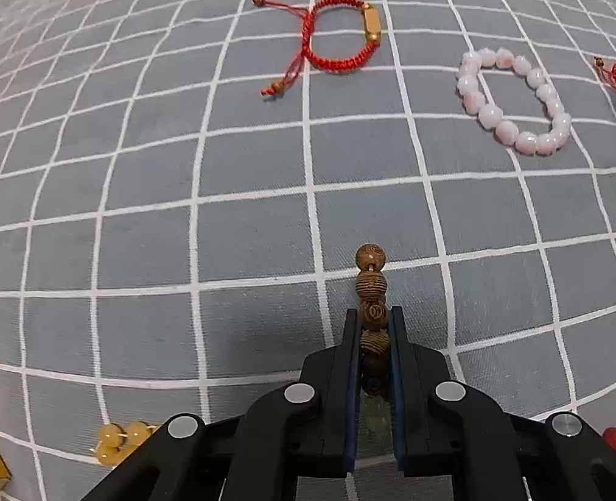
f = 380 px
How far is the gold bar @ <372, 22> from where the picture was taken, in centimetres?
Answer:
19.2 centimetres
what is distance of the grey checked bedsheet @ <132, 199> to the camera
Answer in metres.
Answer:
0.160 metres
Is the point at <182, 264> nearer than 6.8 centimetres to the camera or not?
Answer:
No
